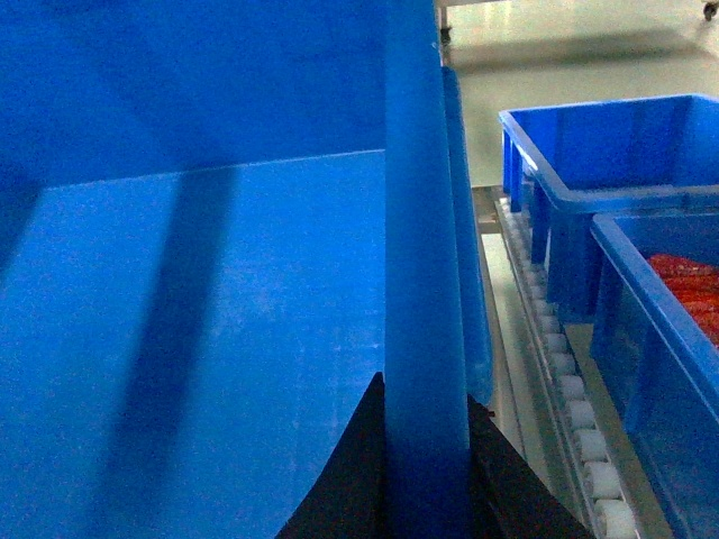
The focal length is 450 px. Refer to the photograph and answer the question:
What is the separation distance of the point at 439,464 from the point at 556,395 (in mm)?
478

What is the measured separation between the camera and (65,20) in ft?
0.766

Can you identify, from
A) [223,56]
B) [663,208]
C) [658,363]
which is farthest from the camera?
[663,208]

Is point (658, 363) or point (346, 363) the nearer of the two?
point (346, 363)

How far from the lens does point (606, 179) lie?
0.864m

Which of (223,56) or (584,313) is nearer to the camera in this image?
(223,56)

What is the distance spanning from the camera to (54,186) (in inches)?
13.80

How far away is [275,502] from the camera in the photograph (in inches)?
9.35

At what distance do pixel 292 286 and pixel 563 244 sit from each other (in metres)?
0.342

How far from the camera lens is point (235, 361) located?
252 millimetres

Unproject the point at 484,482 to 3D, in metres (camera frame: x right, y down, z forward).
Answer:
(0.018, 0.032, 0.070)

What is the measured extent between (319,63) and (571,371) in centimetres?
43.1

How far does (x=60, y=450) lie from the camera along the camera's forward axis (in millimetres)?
263

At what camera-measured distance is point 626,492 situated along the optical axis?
396mm

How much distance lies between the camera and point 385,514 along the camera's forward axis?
0.073m

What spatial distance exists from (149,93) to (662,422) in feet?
1.455

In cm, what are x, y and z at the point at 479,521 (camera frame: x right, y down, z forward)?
(1.8, 3.9, 7.2)

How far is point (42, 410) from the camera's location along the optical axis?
0.887 ft

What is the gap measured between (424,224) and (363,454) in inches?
2.00

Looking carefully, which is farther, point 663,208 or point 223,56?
point 663,208

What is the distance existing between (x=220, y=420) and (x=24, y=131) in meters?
0.235

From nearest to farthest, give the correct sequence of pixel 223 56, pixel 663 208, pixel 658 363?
pixel 223 56, pixel 658 363, pixel 663 208

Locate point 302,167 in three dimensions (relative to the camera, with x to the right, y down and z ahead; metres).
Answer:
(-0.045, -0.077, 0.314)
